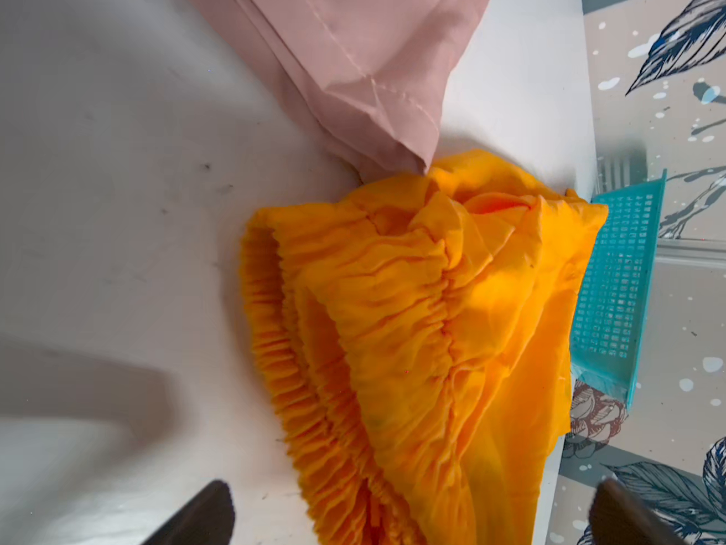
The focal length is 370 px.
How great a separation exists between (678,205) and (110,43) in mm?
884

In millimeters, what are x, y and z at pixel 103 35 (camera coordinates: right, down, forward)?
(-55, -48, 91)

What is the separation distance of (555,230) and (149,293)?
204 mm

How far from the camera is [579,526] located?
2.261 feet

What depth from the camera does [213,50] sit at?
109mm

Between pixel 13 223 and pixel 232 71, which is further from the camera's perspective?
pixel 232 71

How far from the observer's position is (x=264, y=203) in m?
0.126

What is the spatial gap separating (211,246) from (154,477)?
6.1 cm

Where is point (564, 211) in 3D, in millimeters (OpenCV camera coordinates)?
(129, -36, 224)

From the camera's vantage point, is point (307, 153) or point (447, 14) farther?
point (447, 14)

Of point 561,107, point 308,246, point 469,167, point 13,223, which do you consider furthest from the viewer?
point 561,107

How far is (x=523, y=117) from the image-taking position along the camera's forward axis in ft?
0.992

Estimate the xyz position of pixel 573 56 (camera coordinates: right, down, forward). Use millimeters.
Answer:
(244, -233, 409)

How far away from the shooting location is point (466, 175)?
0.176 metres

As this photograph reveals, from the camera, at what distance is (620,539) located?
2.82 inches

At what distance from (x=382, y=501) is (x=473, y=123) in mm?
208

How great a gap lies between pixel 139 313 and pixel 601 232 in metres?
0.663

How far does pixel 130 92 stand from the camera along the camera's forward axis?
95 millimetres

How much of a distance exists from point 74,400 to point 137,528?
0.039 meters

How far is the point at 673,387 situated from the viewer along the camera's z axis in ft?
2.213

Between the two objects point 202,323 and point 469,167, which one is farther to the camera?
point 469,167

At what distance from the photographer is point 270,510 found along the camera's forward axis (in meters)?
0.142

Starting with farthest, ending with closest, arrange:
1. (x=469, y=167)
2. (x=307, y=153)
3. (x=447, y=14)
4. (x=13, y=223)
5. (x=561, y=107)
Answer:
(x=561, y=107), (x=469, y=167), (x=447, y=14), (x=307, y=153), (x=13, y=223)
